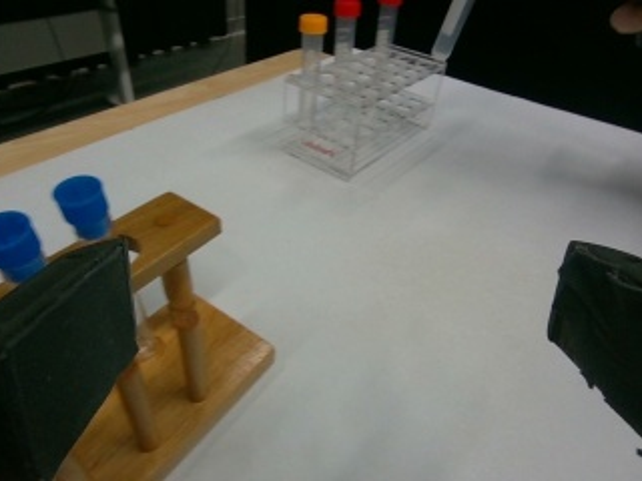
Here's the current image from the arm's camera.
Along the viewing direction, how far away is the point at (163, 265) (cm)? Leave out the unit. 17.8
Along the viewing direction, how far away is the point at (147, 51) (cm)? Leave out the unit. 223.6
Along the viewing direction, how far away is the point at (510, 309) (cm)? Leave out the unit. 29.0
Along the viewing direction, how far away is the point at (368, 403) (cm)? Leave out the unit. 22.8
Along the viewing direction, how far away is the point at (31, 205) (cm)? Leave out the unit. 32.6
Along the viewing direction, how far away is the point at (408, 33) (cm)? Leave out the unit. 112.2
